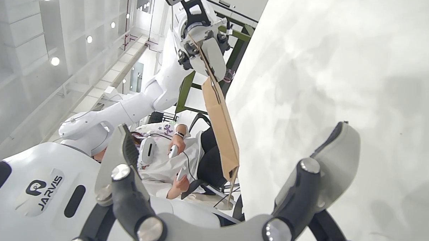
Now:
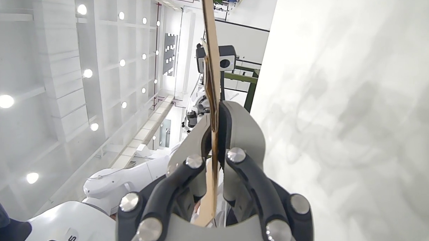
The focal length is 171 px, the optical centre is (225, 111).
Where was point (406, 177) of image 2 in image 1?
[371, 151]
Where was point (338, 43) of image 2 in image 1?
[345, 22]
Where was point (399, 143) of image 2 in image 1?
[373, 125]
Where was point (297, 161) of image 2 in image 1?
[278, 125]
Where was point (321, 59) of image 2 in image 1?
[324, 34]
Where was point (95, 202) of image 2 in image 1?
[73, 143]
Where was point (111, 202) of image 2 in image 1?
[90, 144]
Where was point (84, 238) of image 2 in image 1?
[70, 178]
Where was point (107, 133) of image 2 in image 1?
[70, 69]
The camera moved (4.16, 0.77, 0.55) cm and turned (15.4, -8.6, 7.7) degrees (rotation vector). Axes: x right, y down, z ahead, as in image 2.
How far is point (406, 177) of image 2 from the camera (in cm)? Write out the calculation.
Match in image 1: (371, 151)
Lens distortion: too large to triangulate
Depth ≈ 14.8 cm
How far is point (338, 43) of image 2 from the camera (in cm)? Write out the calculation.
Match in image 1: (345, 22)
Lens distortion: too large to triangulate
Depth ≈ 26.9 cm
